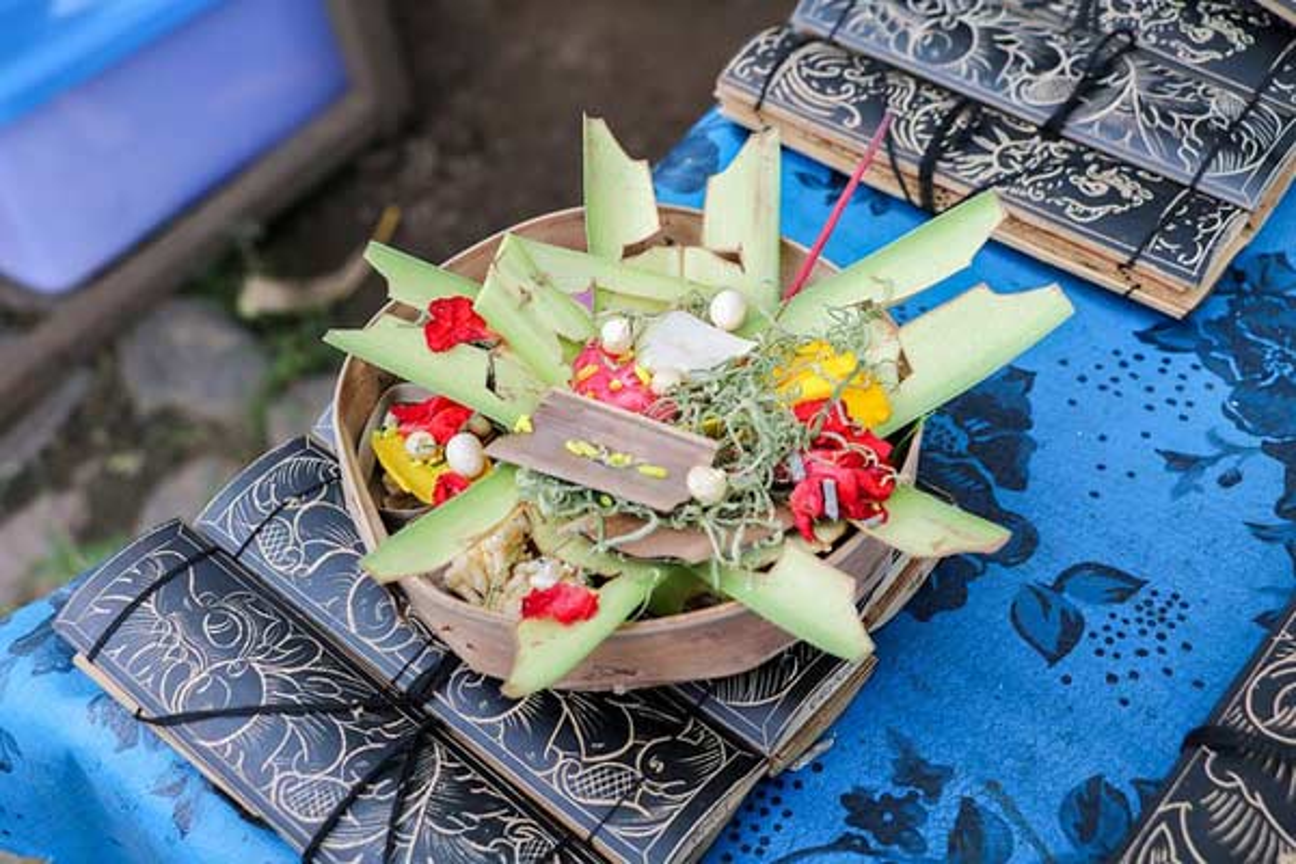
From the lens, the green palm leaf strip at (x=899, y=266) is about 708 millimeters away.
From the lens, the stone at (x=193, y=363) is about 1343 millimeters away.
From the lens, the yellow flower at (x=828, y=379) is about 670 millimeters away.
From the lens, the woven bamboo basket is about 649 millimeters away.
